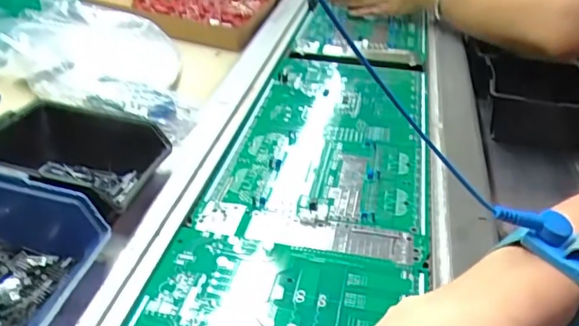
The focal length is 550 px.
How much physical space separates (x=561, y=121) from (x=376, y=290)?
369mm

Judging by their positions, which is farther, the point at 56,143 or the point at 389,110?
the point at 389,110

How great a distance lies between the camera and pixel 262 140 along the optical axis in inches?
21.93

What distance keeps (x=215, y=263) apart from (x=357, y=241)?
0.11 metres

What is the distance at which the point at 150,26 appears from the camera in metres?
0.66

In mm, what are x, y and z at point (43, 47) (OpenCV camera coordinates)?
(-261, -122, 584)

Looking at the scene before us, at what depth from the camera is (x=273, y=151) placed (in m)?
0.54

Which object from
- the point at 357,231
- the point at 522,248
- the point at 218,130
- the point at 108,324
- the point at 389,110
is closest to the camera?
the point at 522,248

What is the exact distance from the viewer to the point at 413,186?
48.9cm

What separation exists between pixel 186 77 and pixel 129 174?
0.30 m

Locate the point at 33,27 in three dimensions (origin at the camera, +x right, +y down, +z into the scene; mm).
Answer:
(-273, -144, 587)

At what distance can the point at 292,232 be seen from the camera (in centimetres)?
44.2

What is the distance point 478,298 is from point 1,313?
11.45 inches

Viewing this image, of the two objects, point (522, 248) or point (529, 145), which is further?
point (529, 145)

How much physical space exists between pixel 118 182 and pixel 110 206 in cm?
9.6

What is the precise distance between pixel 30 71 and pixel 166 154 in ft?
0.75

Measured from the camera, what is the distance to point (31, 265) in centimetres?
38.3

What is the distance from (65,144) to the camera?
0.49 meters

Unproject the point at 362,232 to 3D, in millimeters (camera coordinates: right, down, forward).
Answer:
(57, 54, 435)

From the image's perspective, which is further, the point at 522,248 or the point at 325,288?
the point at 325,288

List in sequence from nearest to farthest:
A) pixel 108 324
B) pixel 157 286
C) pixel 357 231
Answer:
pixel 108 324, pixel 157 286, pixel 357 231

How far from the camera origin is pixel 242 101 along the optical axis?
0.63 meters

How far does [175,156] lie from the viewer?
49.2 centimetres
